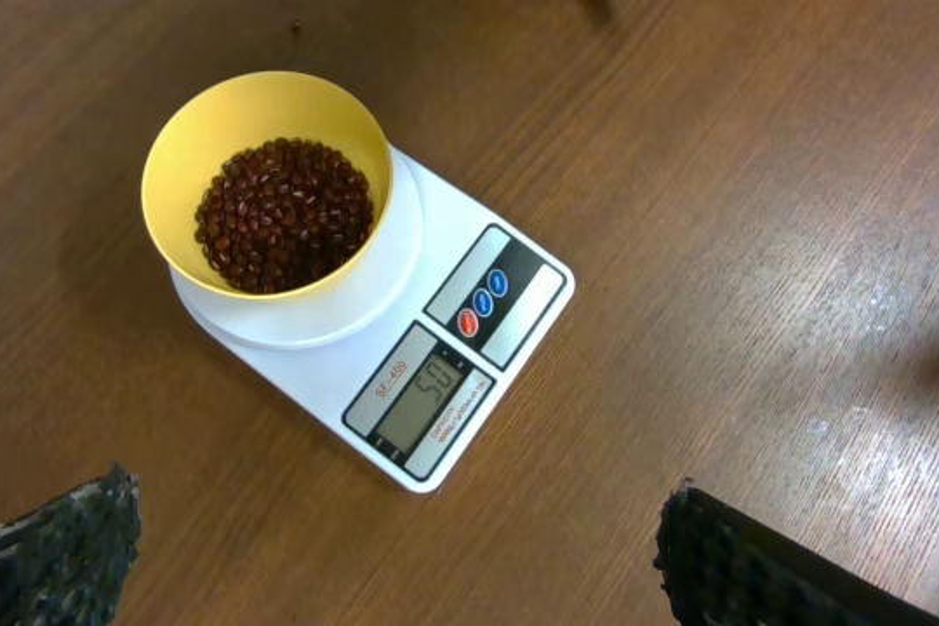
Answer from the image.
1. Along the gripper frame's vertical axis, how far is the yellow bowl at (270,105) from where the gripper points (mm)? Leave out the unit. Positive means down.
-40
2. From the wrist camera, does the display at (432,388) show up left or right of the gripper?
right
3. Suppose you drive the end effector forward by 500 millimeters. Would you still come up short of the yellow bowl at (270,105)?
No.
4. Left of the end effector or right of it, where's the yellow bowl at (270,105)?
left
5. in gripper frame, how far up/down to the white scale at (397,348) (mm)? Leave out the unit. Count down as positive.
80
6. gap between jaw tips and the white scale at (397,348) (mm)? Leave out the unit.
213
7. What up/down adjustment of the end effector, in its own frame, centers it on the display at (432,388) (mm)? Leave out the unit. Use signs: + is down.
98
